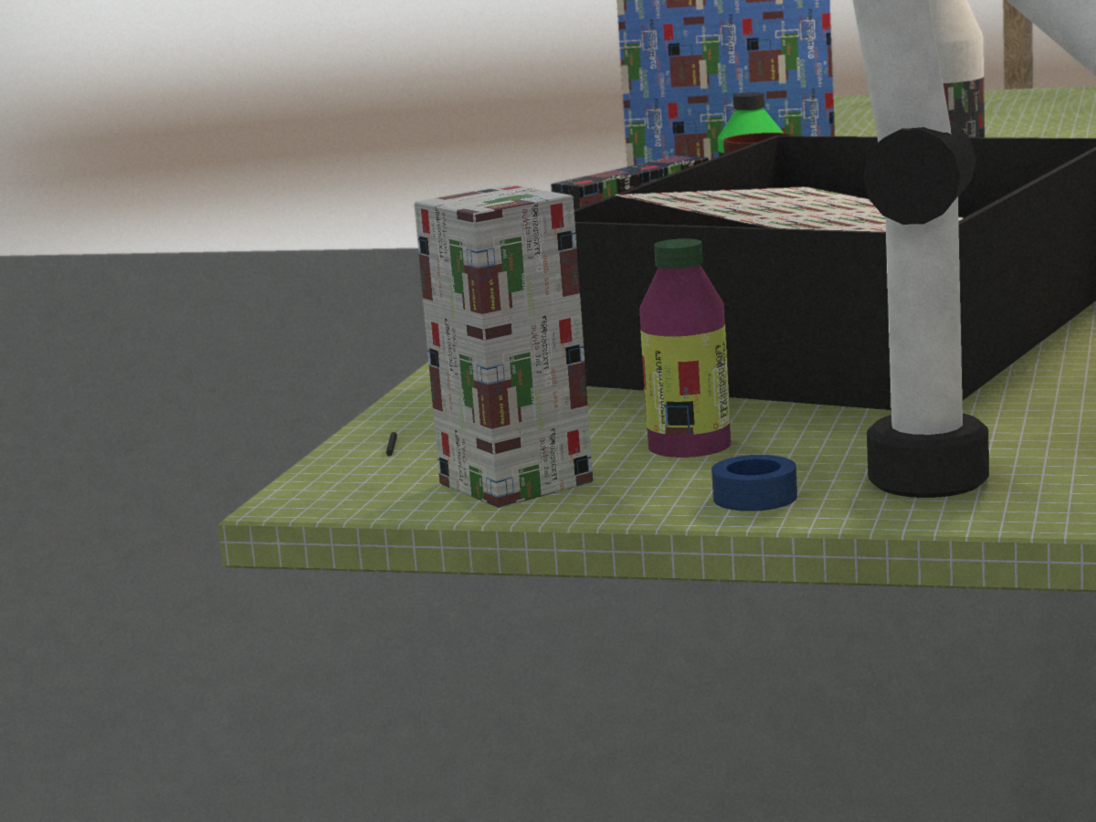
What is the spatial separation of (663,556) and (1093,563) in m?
0.237

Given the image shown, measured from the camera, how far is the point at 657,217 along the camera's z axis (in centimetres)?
162.4

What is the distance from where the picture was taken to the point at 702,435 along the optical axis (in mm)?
1308

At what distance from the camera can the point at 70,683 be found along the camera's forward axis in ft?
10.527

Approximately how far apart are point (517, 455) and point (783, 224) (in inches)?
13.34

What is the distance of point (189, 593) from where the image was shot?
11.713 ft

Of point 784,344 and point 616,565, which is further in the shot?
point 784,344

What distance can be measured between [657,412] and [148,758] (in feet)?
5.876

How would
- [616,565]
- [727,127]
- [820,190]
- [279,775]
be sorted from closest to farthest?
[616,565], [820,190], [727,127], [279,775]

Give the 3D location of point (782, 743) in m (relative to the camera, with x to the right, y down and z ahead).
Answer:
(0.318, 0.452, 2.809)

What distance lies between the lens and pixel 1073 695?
2.891 meters

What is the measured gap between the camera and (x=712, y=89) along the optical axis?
81.89 inches

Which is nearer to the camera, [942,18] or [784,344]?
[784,344]

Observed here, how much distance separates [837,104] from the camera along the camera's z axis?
9.487 feet

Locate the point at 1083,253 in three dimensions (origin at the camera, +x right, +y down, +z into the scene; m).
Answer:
(0.415, -0.122, 1.603)

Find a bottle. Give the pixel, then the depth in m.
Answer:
[684, 355], 1.294 m

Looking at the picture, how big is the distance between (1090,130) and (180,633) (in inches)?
66.56

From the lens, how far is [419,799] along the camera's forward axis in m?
2.726
